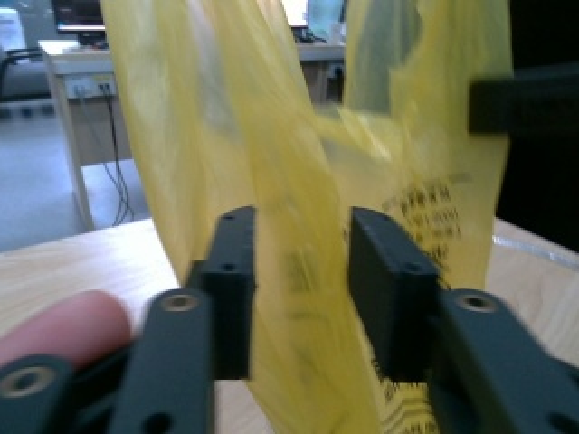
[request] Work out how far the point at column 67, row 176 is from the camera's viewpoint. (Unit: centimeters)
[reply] Approx. 220.6 centimeters
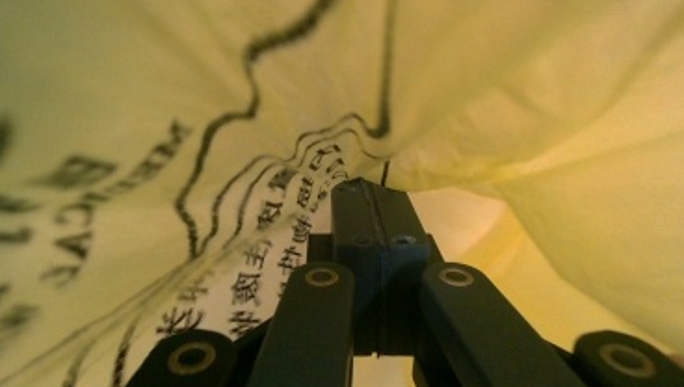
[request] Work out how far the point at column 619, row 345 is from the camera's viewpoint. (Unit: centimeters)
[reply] Approx. 6.2 centimeters
